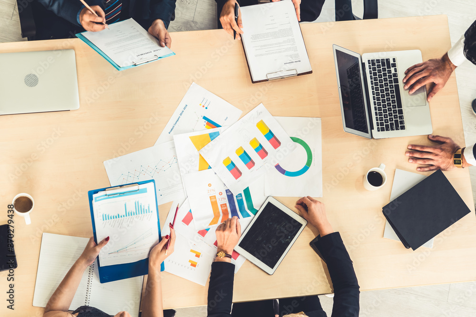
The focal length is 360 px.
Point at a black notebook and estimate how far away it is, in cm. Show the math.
Pixel: (425, 210)
Edge pixels: (393, 229), (455, 190)
Apparent size = sqrt((455 - 393)**2 + (229 - 190)**2) = 73 px
True size ~ 26.5 cm
Depth = focal length * true size / apparent size = 360 * 26.5 / 73 = 130.7 cm
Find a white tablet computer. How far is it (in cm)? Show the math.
Pixel: (271, 235)
Edge pixels: (252, 263), (288, 208)
Apparent size = sqrt((288 - 252)**2 + (263 - 208)**2) = 66 px
True size ~ 23.2 cm
Depth = focal length * true size / apparent size = 360 * 23.2 / 66 = 126.5 cm
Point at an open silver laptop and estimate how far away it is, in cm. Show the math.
Pixel: (380, 94)
Edge pixels: (333, 45), (420, 135)
Apparent size = sqrt((420 - 333)**2 + (135 - 45)**2) = 125 px
True size ~ 47.1 cm
Depth = focal length * true size / apparent size = 360 * 47.1 / 125 = 135.6 cm
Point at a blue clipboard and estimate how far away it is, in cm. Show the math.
Pixel: (124, 267)
Edge pixels: (119, 186), (123, 278)
Apparent size = sqrt((123 - 119)**2 + (278 - 186)**2) = 92 px
True size ~ 31.6 cm
Depth = focal length * true size / apparent size = 360 * 31.6 / 92 = 123.7 cm
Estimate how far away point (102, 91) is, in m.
1.348
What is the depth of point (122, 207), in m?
1.238
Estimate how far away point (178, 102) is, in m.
1.362
